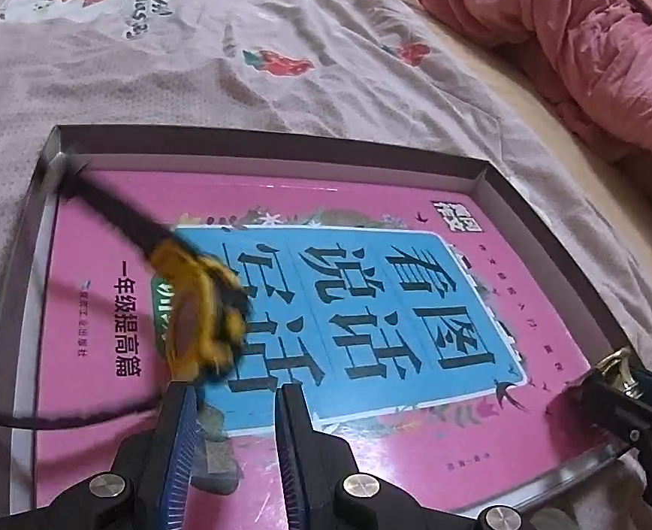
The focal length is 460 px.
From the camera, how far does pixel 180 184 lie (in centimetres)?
24.7

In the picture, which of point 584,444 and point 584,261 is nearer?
point 584,444

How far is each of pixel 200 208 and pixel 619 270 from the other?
354 mm

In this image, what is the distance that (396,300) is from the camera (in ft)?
0.765

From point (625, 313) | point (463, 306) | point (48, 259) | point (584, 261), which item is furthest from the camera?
point (584, 261)

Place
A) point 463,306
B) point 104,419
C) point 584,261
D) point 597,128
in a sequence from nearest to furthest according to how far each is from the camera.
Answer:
1. point 104,419
2. point 463,306
3. point 584,261
4. point 597,128

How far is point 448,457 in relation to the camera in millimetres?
176

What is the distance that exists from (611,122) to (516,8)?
0.288 meters

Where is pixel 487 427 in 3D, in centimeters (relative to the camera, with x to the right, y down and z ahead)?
(7.5, 7.2, 19.3)

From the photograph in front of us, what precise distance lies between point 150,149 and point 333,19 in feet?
1.576

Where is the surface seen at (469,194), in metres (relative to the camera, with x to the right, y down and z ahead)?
(0.112, -0.054, 0.345)

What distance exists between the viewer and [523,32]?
2.542 ft

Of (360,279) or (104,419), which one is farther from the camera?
(360,279)

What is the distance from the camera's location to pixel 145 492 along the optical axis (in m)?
0.069

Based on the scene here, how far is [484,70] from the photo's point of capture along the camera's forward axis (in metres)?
0.747

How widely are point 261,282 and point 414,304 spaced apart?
8.0 centimetres

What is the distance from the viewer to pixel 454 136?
0.401m

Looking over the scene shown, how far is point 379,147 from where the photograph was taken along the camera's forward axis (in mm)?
297

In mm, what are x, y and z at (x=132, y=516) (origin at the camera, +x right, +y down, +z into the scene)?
(-31, 43, 65)

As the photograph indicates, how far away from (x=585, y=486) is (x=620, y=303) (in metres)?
0.196

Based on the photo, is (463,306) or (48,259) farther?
(463,306)

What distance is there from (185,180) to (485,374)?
0.191m

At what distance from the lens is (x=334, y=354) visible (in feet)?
0.642
